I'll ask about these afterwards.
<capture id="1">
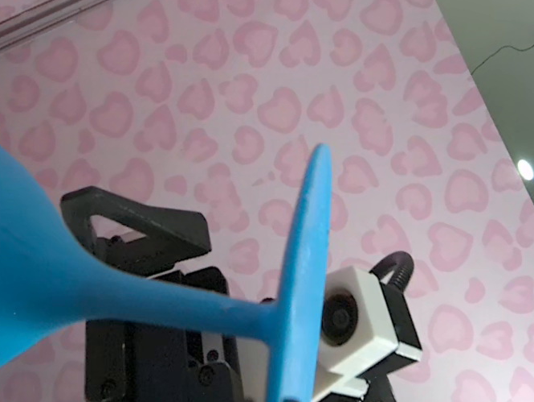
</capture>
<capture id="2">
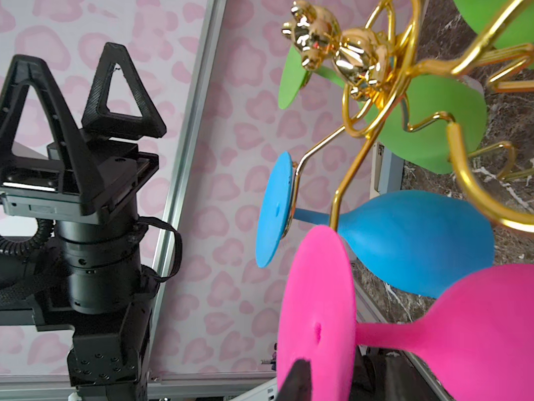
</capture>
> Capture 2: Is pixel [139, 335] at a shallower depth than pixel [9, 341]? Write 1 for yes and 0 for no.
1
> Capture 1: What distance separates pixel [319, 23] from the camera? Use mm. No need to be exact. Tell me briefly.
Maybe 880 mm.
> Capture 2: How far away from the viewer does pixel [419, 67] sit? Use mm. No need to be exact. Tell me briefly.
Around 95 mm.
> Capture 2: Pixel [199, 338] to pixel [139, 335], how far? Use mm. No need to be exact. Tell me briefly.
Around 460 mm, point to point.
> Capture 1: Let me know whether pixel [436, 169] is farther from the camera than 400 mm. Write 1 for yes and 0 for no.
1
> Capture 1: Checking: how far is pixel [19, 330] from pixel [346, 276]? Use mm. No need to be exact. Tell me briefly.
Just about 143 mm.
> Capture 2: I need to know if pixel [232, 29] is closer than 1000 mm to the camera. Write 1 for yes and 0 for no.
1
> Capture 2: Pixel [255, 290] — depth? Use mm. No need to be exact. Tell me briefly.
Around 800 mm.
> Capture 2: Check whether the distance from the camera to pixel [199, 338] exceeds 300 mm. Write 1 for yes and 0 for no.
1
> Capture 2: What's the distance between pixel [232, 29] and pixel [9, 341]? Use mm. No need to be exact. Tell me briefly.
roughly 677 mm
